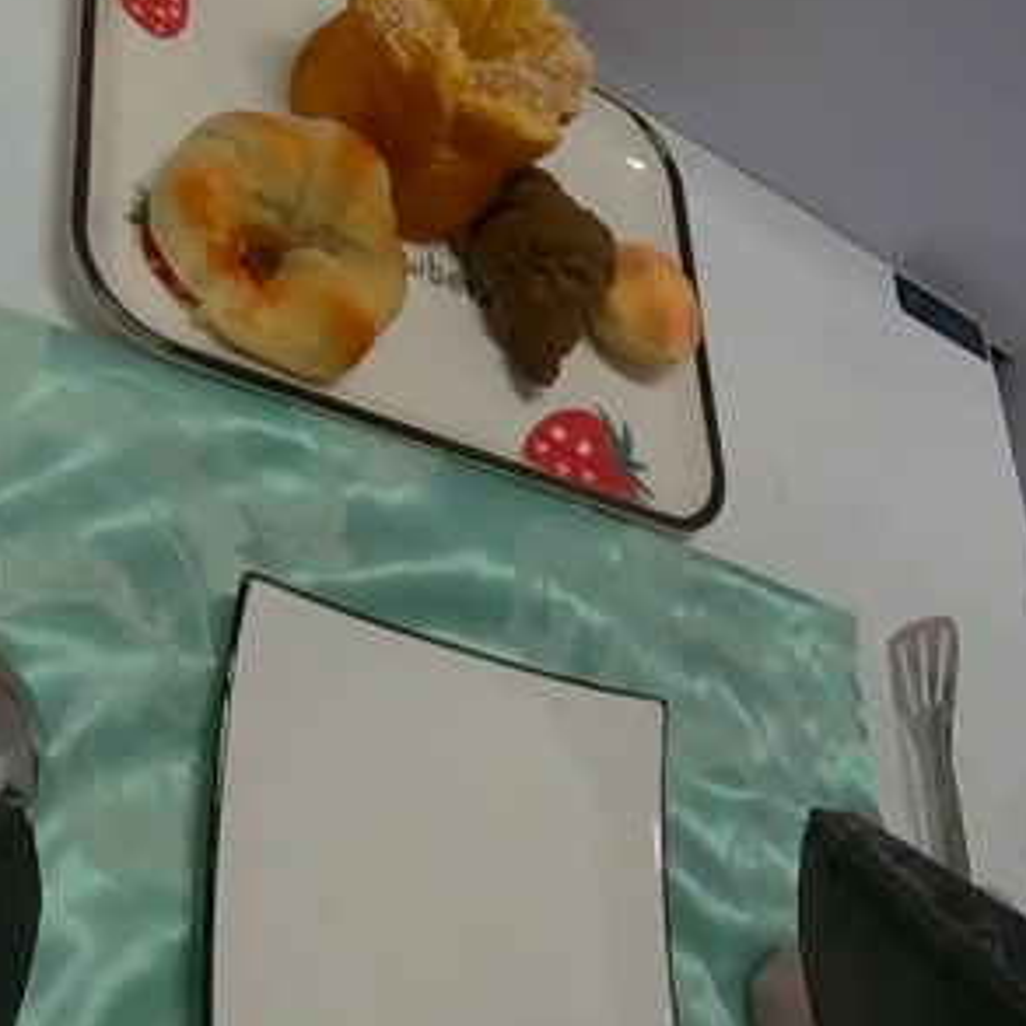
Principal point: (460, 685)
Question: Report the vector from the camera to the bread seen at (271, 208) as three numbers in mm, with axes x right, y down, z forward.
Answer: (-75, -189, 542)

